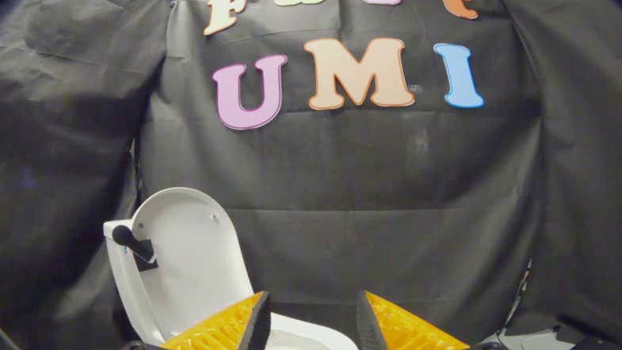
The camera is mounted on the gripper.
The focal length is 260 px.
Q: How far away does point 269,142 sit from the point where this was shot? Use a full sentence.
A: The z-distance from the camera to point 269,142 is 33.7 inches.
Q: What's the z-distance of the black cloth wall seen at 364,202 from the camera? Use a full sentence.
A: The depth of the black cloth wall seen at 364,202 is 31.4 inches.
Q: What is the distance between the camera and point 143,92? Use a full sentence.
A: The distance between the lens and point 143,92 is 32.4 inches.
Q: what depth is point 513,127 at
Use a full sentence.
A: Point 513,127 sits 27.9 inches from the camera.
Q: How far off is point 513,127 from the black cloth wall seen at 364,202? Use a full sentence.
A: Measured in 3D, the distance from the black cloth wall seen at 364,202 to point 513,127 is 25.2 inches.
